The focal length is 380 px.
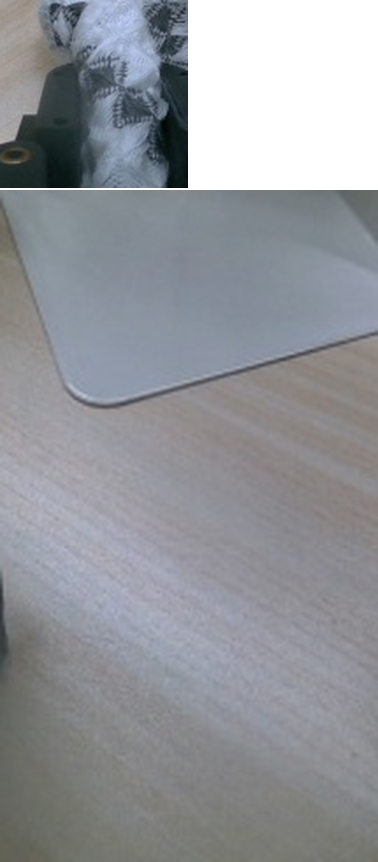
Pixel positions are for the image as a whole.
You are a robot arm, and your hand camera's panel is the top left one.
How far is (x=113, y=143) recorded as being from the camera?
85 mm

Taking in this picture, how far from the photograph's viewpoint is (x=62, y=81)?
9.4cm

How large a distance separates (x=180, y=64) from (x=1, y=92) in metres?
0.054

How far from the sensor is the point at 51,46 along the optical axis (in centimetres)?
11.3

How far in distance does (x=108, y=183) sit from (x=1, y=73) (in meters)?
0.055

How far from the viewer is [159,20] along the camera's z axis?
0.098 metres

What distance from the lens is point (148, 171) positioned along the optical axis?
0.084m

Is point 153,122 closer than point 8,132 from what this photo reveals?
Yes

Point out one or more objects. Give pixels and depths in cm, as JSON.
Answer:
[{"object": "patterned white cloth", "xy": [166, 29], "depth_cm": 9.8}]

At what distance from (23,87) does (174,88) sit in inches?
1.99

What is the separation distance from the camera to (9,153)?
0.237ft

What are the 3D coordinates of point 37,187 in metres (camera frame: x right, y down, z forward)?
(-0.009, 0.015, 0.064)

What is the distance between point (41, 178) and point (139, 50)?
40 millimetres

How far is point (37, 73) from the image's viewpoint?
119 millimetres

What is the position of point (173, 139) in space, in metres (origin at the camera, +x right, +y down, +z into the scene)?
(0.017, 0.010, 0.084)

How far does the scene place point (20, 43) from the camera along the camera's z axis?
0.124 meters
